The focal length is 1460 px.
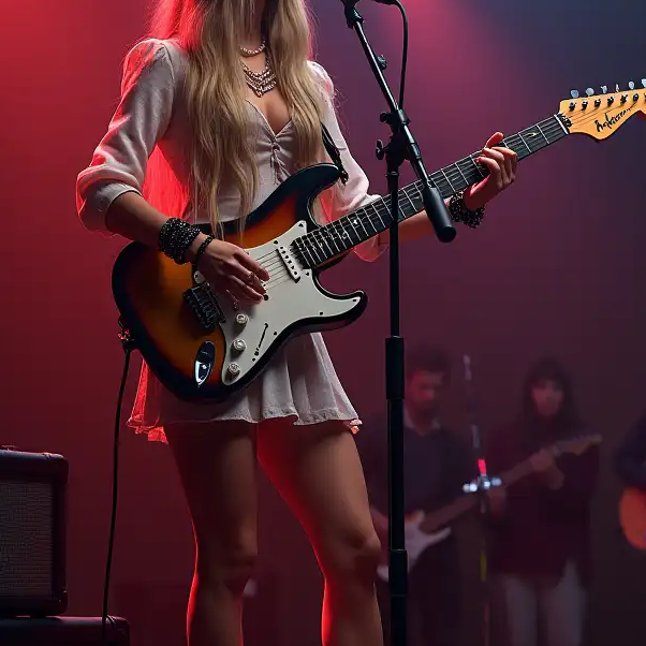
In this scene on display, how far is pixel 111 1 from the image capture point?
6.06 m

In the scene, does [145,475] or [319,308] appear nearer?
[319,308]

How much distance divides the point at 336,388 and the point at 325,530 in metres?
0.26

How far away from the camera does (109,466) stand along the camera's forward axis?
6.15 metres

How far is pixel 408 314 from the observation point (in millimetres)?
6438

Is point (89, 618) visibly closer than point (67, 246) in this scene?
Yes

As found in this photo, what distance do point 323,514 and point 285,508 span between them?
363 cm

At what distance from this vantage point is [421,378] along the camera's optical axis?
17.7 ft

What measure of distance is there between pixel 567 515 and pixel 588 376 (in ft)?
3.53

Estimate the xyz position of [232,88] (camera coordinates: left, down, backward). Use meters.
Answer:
(0.17, -0.43, -2.67)

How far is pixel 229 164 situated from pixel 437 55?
12.5 feet

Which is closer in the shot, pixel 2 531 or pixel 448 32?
pixel 2 531

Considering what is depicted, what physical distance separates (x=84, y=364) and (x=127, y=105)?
3.70 metres

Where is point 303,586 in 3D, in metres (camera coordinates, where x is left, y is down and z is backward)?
(0.08, 1.13, -6.22)

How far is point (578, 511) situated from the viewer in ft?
17.8

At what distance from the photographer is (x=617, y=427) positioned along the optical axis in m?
6.28

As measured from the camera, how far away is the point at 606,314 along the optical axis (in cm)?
633

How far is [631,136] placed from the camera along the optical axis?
6335 millimetres

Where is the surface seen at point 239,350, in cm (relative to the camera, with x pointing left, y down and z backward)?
(14, 5, -250)

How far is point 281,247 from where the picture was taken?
256cm

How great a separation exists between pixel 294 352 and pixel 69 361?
3.74m
